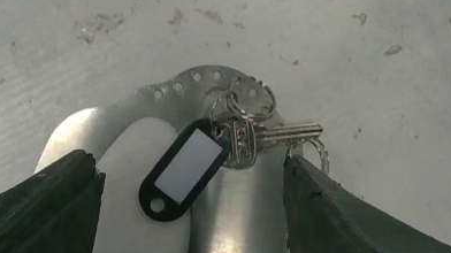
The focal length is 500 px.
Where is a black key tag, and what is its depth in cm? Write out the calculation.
Location: (196, 155)
Endpoints: (148, 216), (210, 136)
Size in pixels = √((210 - 148)² + (216 - 136)²) = 101 px
Real size ≈ 4.2 cm
Distance from the camera = focal length · real size / size in pixels = 500 · 4.2 / 101 = 20.8 cm
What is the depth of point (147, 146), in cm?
21.2
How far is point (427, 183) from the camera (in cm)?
25.0
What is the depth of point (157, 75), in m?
0.217
